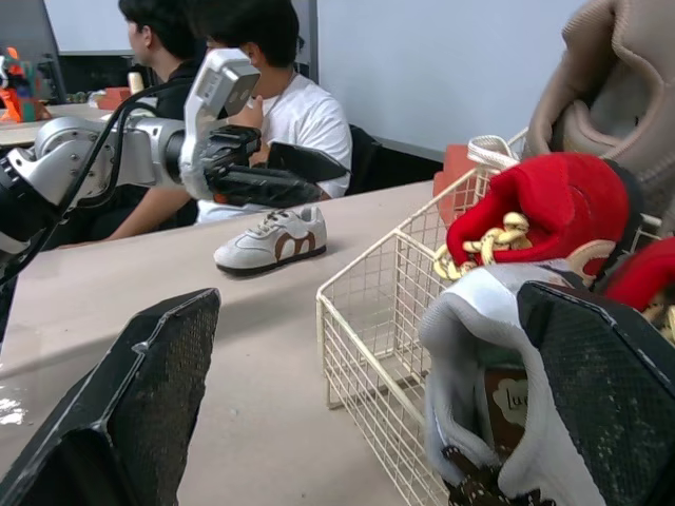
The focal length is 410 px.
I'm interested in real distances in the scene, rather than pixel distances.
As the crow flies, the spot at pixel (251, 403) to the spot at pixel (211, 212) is 63.7 centimeters.
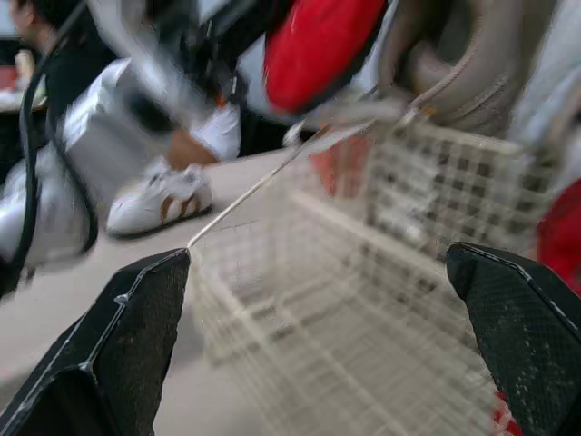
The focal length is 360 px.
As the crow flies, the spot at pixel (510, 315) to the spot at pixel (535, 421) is 2.0 centimeters.
